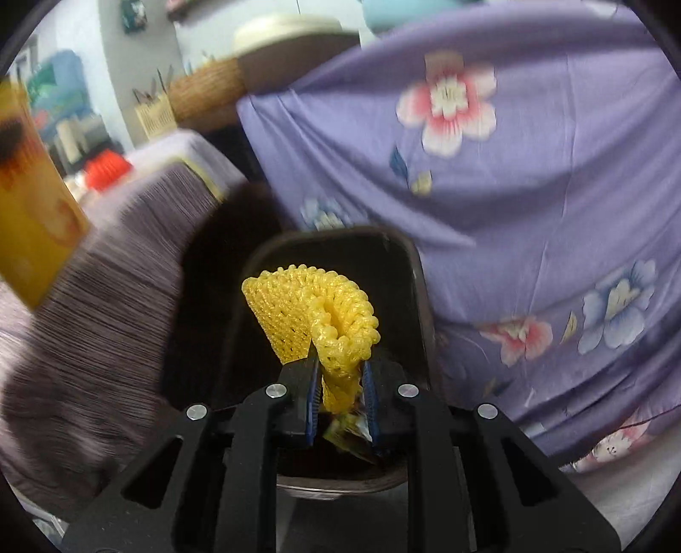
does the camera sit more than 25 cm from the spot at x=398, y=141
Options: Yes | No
Yes
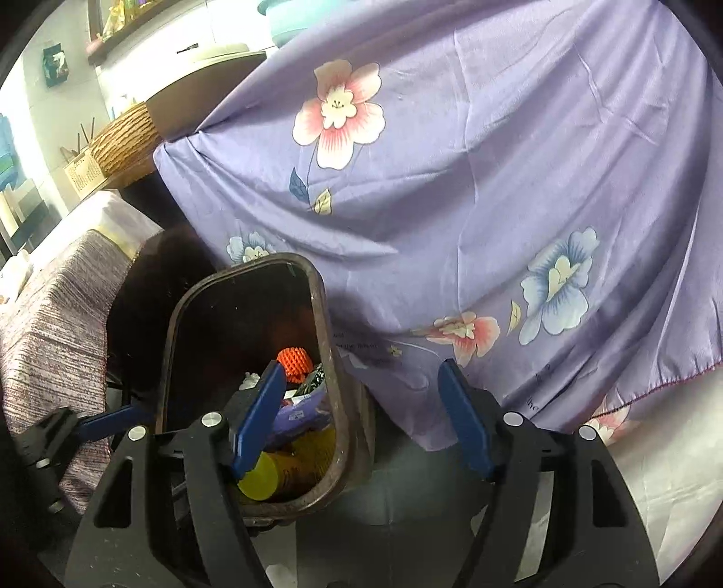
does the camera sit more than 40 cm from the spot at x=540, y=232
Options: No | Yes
No
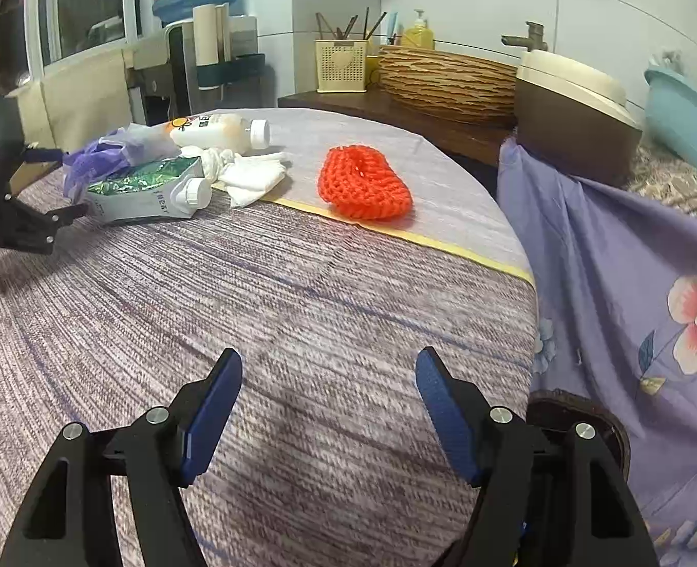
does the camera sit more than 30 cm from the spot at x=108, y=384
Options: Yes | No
No
